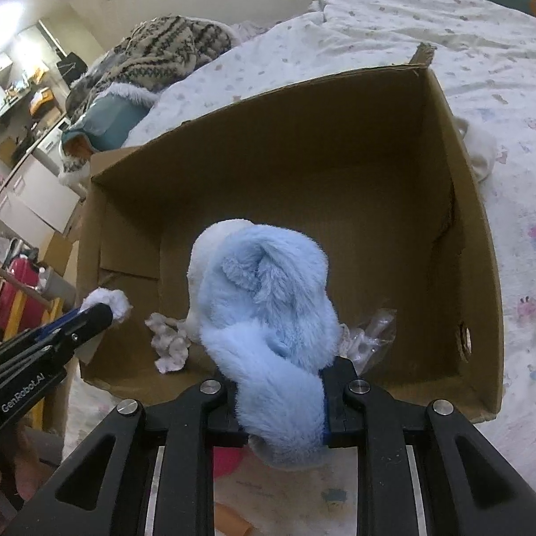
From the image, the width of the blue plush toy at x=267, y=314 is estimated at 4.6 centimetres.
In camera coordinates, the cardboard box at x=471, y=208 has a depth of 10.3 centimetres.
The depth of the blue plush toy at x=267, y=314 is 8.7 centimetres.
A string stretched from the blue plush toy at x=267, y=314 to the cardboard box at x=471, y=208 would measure 10.2 centimetres.
